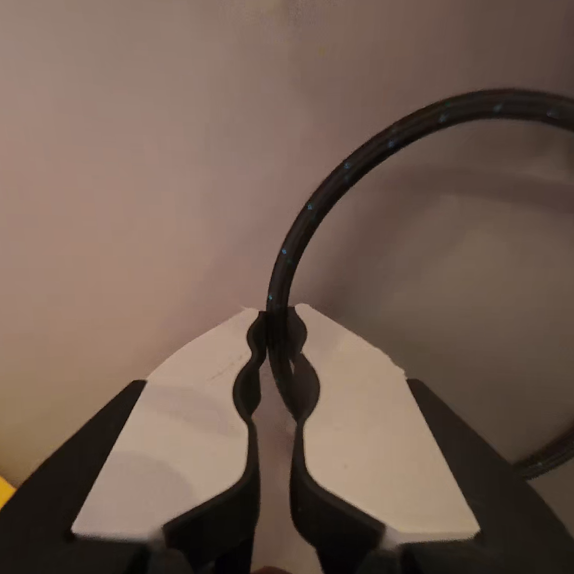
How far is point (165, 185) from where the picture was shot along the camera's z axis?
160 millimetres

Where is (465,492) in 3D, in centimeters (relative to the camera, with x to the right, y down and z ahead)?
(3.0, 3.5, 6.5)

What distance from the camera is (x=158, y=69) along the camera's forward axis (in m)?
0.16

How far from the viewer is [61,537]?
0.06 metres

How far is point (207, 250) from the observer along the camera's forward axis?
160 mm

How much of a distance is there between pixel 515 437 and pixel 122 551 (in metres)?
0.14

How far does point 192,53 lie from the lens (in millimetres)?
154

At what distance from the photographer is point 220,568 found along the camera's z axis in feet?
0.51

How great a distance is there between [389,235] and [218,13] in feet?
0.31

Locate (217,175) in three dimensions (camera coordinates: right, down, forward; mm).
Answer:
(-26, -39, 157)

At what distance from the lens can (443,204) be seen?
0.14m

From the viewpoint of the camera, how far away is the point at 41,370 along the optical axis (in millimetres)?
179

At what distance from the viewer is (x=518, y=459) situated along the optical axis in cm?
14.6

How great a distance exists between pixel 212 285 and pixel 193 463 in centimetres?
9.8

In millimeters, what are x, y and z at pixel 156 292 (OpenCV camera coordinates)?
(-54, 4, 166)
